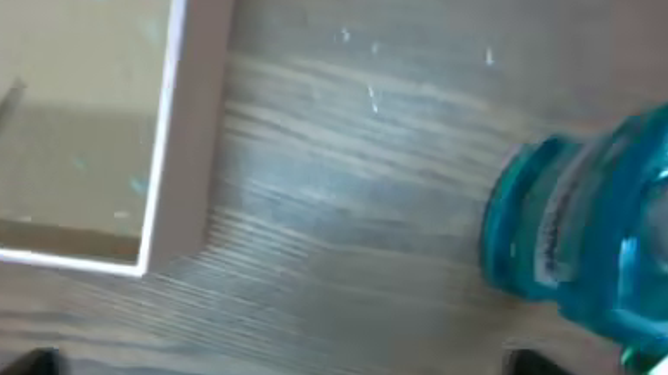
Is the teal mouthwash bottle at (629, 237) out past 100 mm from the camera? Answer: Yep
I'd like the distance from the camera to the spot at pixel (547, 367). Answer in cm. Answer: 8.7 cm, roughly.
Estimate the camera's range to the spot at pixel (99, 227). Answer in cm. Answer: About 29.6 cm from the camera.
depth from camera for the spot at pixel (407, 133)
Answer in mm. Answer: Depth: 300 mm.
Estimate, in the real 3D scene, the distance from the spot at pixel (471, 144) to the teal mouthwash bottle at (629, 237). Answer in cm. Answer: It comes to 14.0 cm.
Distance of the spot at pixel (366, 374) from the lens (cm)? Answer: About 29.6 cm from the camera.
